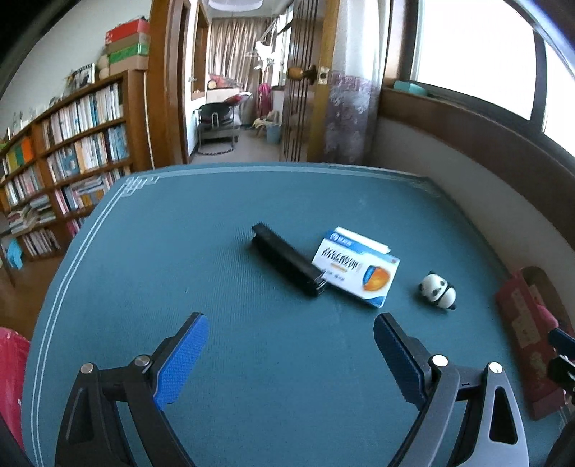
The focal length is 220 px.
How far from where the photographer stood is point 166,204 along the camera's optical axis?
300mm

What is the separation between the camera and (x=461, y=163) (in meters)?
0.386

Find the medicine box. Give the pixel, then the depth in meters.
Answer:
(356, 275), 0.211 meters

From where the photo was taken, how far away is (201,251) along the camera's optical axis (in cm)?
24.0

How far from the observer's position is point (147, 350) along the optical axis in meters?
0.149

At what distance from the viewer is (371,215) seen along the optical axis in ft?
1.077

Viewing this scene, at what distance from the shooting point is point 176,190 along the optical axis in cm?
33.1

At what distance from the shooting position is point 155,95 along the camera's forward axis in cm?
81.6

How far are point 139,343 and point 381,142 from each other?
0.849 meters

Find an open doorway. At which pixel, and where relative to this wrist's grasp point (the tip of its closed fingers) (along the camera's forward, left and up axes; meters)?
(234,83), offset (2.931, 1.017, 3.101)

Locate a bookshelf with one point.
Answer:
[68, 158]

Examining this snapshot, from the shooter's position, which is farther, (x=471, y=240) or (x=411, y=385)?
(x=471, y=240)

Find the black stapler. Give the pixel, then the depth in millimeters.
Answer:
[288,264], 219 millimeters

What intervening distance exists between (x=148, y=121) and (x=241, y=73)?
3.227 metres

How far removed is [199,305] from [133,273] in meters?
0.095

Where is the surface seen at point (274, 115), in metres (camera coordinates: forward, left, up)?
(2.895, 0.240, 2.073)

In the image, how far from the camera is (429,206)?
1.267 ft

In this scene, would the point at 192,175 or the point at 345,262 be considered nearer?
the point at 345,262

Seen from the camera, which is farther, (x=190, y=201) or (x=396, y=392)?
(x=190, y=201)

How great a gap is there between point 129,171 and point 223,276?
1202mm

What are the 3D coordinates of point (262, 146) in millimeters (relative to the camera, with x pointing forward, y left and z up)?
(2721, 367, 1415)
